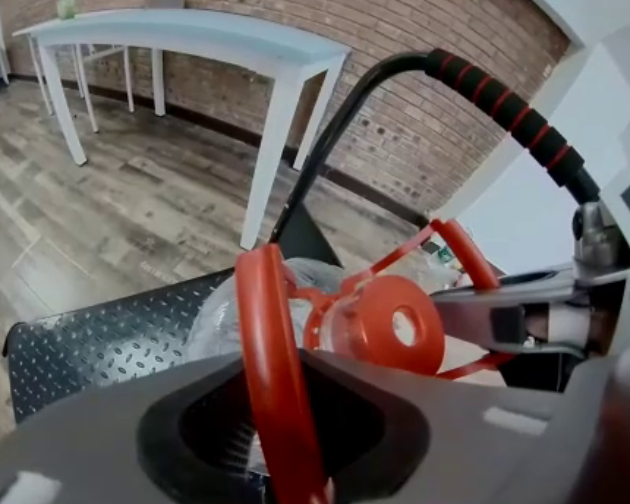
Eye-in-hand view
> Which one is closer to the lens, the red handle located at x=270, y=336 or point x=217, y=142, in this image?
the red handle located at x=270, y=336
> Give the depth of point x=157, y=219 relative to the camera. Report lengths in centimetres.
78.0 centimetres
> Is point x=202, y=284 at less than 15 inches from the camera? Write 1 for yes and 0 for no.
0
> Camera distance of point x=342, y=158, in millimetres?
1252 millimetres
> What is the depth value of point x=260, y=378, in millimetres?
66 millimetres
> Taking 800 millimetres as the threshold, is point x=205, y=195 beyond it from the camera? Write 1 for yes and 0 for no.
1
